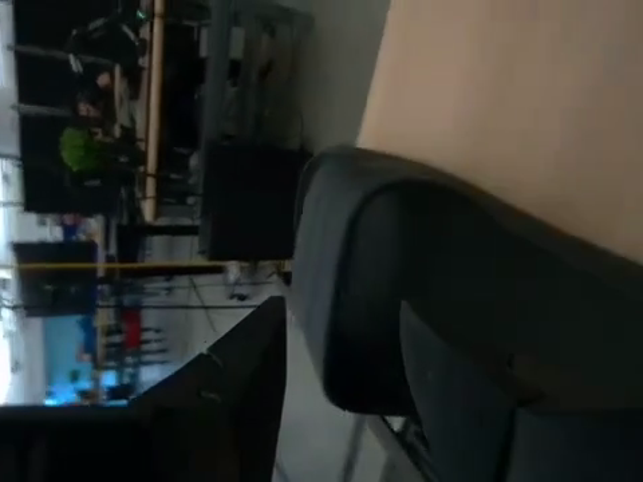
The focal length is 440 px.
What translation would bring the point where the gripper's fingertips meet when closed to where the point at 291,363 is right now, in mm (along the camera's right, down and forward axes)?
(-185, 700, 2426)

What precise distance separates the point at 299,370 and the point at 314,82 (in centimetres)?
157.1

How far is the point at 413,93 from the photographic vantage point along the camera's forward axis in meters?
0.200

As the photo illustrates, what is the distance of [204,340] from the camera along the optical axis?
421.1 centimetres

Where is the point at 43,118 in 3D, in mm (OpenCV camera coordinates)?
(-2301, -1014, 3485)

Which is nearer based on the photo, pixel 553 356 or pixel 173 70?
pixel 553 356

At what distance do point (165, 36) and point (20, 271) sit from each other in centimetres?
150.4

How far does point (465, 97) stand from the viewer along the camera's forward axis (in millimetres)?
178

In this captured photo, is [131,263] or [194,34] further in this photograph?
[131,263]

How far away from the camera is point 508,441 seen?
0.201 ft

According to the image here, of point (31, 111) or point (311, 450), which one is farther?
point (31, 111)

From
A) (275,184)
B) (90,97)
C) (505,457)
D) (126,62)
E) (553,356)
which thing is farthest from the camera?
(90,97)

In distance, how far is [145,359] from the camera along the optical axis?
14.580ft

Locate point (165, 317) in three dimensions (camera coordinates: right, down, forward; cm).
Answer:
(-162.2, 80.0, 443.1)

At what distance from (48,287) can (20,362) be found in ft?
7.740

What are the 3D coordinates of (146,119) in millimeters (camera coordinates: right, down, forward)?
(-945, -654, 2307)

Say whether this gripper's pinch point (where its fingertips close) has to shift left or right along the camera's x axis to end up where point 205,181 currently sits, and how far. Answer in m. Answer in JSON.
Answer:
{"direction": "left", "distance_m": 0.606}

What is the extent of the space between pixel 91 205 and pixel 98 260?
49.09 inches

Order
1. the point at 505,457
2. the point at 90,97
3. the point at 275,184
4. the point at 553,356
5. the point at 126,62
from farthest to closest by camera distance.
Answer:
1. the point at 90,97
2. the point at 126,62
3. the point at 275,184
4. the point at 553,356
5. the point at 505,457

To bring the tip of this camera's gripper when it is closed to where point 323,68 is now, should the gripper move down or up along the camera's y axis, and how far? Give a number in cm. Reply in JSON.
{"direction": "up", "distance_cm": 88.2}

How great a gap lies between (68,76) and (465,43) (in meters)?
4.150

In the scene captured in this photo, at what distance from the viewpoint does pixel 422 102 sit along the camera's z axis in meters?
0.196

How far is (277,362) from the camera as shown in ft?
0.281

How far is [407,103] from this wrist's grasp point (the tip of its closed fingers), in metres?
0.131

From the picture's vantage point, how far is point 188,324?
4431 millimetres

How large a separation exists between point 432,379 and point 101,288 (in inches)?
117.72

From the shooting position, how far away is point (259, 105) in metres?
2.745
